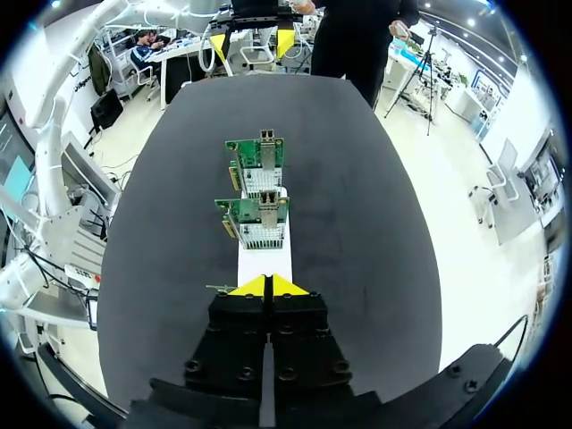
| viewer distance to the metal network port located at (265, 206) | 15.8 cm. |
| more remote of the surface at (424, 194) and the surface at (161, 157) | The surface at (424, 194). |
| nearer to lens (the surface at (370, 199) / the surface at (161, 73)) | The surface at (370, 199). |
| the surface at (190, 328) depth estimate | 22.3 cm. |
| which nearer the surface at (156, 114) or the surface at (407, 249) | The surface at (407, 249). |
